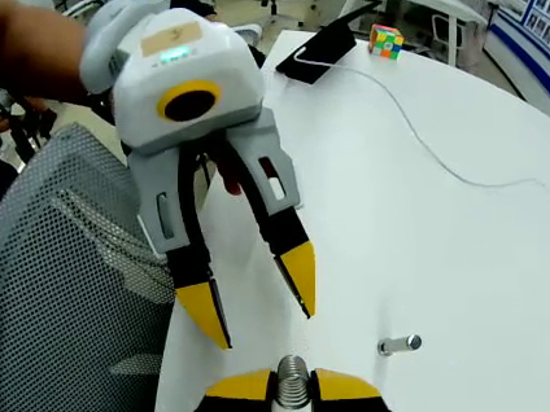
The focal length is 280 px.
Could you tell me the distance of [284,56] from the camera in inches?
18.26

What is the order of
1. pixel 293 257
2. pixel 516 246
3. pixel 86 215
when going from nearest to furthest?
pixel 293 257 < pixel 86 215 < pixel 516 246

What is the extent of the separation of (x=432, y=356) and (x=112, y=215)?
310 millimetres

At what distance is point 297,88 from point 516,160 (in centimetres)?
39.6

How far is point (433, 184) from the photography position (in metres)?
0.296

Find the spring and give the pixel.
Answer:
(292, 380)

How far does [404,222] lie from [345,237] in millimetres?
70

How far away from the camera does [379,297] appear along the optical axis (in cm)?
22.6

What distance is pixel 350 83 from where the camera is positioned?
0.409 metres

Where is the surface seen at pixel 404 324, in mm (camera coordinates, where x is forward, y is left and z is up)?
(211, -117, -105)

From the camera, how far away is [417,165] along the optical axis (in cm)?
31.2

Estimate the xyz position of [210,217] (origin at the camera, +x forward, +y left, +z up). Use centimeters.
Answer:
(27.6, 6.6, -1.0)

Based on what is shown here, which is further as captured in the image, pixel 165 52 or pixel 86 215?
pixel 86 215

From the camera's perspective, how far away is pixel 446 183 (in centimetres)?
29.8

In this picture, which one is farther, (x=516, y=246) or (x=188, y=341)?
(x=516, y=246)

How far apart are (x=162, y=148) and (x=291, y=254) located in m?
0.094

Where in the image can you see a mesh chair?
(70, 310)

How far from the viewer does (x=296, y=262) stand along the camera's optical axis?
152mm

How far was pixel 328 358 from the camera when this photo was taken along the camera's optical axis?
198 millimetres
